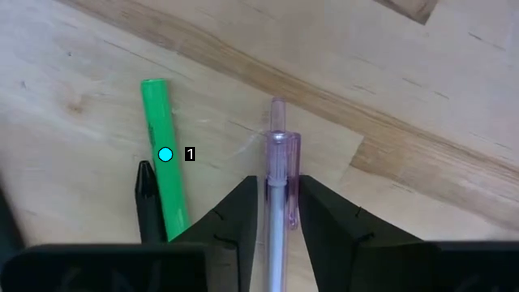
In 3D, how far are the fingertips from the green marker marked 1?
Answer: It measures 0.048 m.
